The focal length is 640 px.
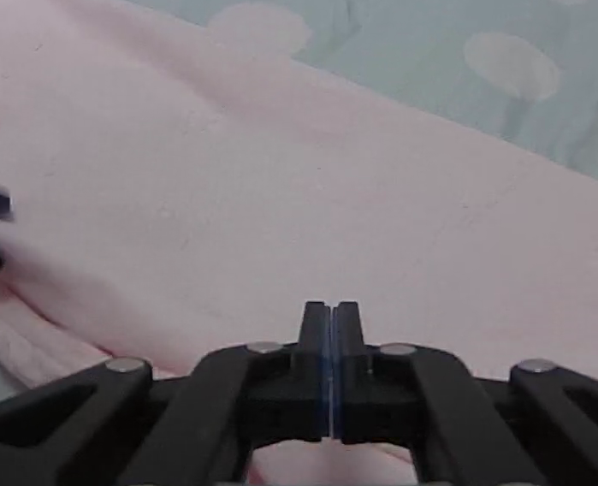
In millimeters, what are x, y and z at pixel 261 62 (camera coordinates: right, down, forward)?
(-25, -115, 399)

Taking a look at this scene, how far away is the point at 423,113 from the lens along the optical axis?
0.37 meters

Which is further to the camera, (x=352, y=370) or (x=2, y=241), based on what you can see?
(x=2, y=241)

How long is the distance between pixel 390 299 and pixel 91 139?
0.19 m

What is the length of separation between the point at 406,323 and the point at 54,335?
0.507 ft

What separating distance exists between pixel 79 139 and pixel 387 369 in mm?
297

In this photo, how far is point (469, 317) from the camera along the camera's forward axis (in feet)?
0.92

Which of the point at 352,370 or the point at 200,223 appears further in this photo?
the point at 200,223

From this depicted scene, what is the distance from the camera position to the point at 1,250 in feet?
0.91

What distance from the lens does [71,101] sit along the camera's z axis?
1.226 feet

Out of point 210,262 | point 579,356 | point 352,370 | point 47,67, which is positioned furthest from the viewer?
point 47,67

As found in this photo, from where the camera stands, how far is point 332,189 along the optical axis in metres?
0.33

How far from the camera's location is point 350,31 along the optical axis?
432 millimetres

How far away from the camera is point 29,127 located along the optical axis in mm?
357

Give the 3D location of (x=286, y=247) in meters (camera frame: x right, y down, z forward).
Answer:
(-0.006, 0.002, 0.306)

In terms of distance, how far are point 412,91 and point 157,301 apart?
20.9 cm

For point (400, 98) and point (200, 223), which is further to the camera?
point (400, 98)

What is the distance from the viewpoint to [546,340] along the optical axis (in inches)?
10.59

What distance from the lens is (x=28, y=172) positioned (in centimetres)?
33.3

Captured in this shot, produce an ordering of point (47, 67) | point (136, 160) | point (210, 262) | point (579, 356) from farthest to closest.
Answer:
point (47, 67) > point (136, 160) > point (210, 262) > point (579, 356)

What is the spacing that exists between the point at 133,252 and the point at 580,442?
0.26 metres

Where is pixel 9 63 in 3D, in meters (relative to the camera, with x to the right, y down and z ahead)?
(-0.201, -0.118, 0.400)

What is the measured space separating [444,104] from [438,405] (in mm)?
325
